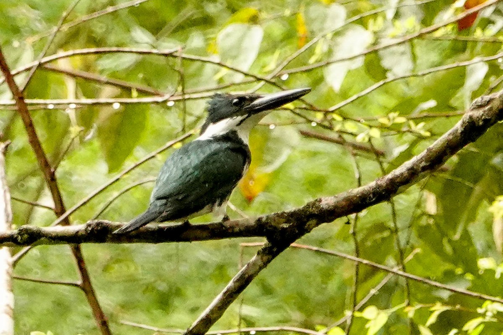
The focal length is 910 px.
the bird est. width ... 6.7cm
